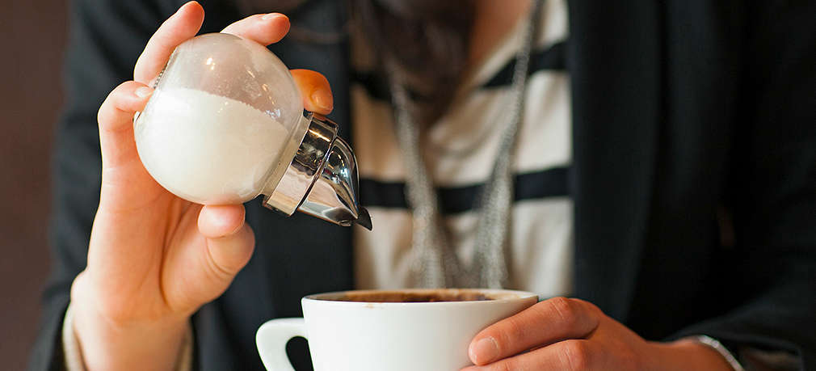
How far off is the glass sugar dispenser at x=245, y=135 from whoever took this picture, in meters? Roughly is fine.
around 0.37 m
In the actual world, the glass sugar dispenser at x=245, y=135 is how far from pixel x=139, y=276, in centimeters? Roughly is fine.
around 15 cm
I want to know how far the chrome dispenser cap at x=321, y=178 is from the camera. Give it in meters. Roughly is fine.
around 0.40 m
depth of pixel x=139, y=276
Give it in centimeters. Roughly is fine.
around 48 cm
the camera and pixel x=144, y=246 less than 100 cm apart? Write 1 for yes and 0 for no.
1
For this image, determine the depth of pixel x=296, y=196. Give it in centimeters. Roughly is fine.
around 40 cm
